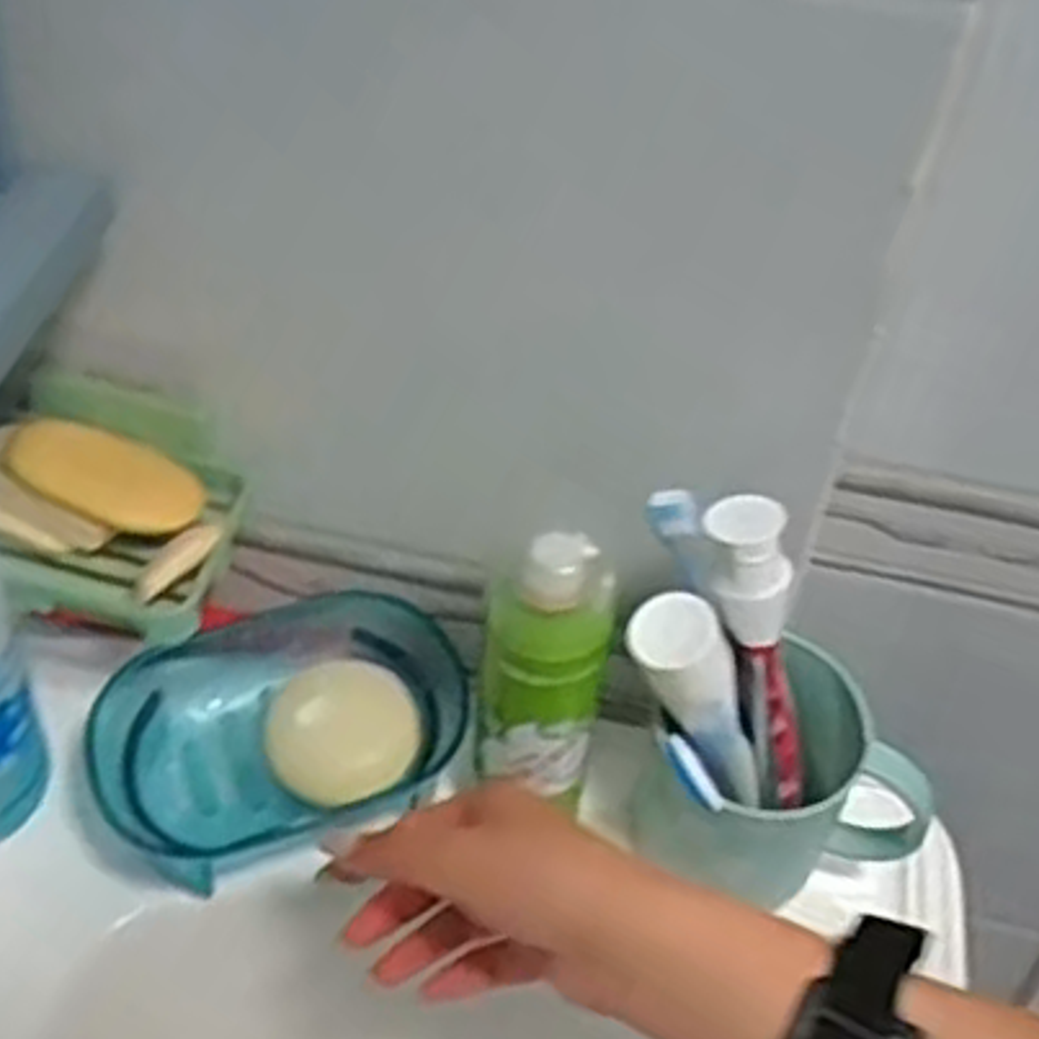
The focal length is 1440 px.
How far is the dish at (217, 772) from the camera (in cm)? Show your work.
Opposite edges: (96, 807), (458, 652)
Real size ≈ 16.6 cm
Size in pixels = √((458 − 96)² + (807 − 652)²) = 394 px
Depth = focal length × real size ÷ size in pixels = 1440 × 16.6 ÷ 394 = 60.7 cm
